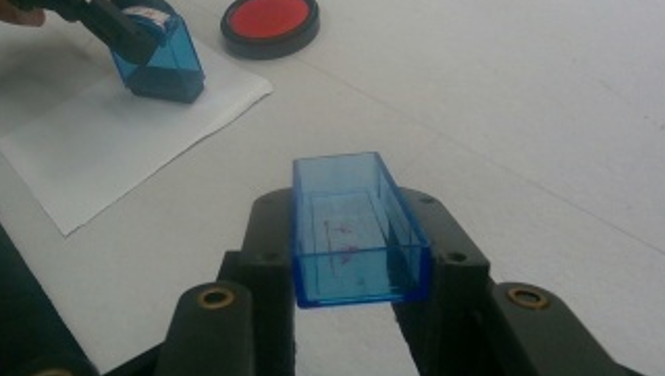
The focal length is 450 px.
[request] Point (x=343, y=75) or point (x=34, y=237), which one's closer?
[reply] Point (x=34, y=237) is nearer.
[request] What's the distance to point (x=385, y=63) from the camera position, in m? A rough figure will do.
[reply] Around 0.29 m.
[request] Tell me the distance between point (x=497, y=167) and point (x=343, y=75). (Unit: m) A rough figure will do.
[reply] Best guess: 0.11 m.
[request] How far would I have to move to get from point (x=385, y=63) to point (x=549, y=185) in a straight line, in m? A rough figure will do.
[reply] Just about 0.12 m.
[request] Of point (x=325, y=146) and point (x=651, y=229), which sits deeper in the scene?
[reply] Point (x=325, y=146) is deeper.
